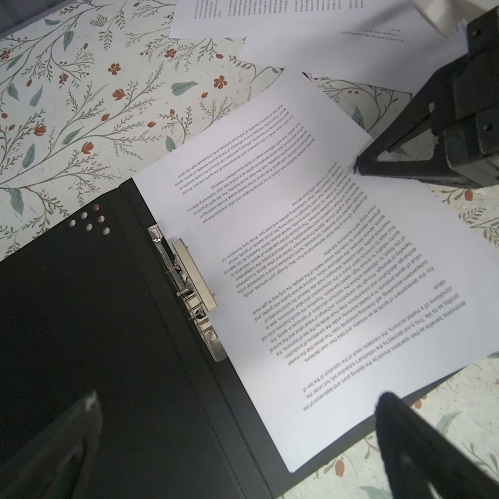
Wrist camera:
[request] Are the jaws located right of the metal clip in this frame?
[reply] Yes.
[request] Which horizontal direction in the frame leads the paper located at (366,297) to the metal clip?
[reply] Left.
